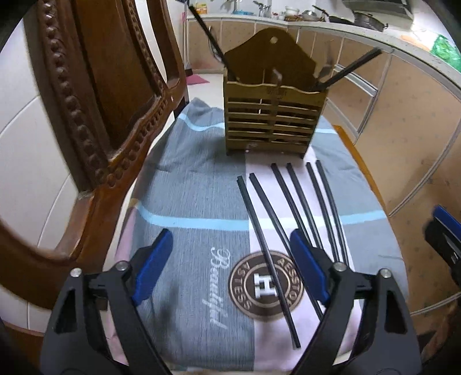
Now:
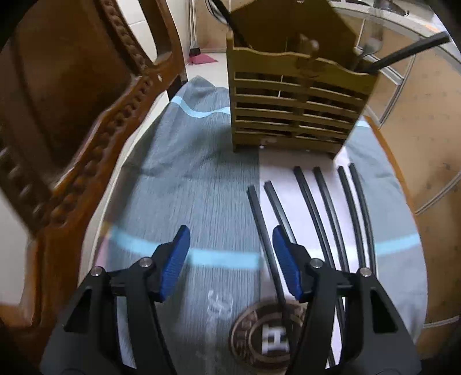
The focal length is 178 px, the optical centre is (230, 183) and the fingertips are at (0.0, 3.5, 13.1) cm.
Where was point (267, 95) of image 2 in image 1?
[250, 113]
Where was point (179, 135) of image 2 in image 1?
[185, 142]
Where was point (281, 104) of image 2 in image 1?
[260, 118]
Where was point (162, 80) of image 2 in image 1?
[173, 101]
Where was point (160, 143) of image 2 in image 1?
[171, 148]
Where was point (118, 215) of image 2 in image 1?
[142, 196]
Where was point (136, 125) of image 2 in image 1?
[158, 131]
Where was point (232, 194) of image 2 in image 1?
[226, 182]
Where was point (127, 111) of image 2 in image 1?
[153, 121]
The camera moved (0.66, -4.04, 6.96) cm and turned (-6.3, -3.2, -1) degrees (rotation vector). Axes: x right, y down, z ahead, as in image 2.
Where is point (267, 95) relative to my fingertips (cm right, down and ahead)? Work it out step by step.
Same point in image 1: (250, 113)
Lens distortion: too large to triangulate
Estimated depth ≈ 14.5 cm
Right of the camera ≈ 3.3 cm
Down from the camera ≈ -8.0 cm
From the fingertips = (right, down, depth) − fingertips = (3.3, -8.0, 14.5) − (0.0, 3.5, 13.1) = (3.3, -11.5, 1.4) cm
Is that point where the fingertips would close? no
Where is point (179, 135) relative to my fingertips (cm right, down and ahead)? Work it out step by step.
Same point in image 1: (185, 142)
Lens distortion: small
Corrected for the turn = (185, 142) rotated by (6.3, 3.2, 1) degrees = (195, 121)
Shift in x = 195 − 179 = 16 px
Pixels from centre = 195 − 230 = -35 px
Depth = (focal length × move right − pixels from centre × move ahead) / shift = (178 × 0.66 − (-35) × 6.96) / 16 = (117.48 − (-243.6)) / 16 = 361.08 / 16 = 22.6 cm
Right of the camera ≈ -6.9 cm
Down from the camera ≈ -6.5 cm
From the fingertips = (right, down, depth) − fingertips = (-6.9, -6.5, 22.6) − (0.0, 3.5, 13.1) = (-6.9, -10.0, 9.5) cm
Is that point where the fingertips would close? no
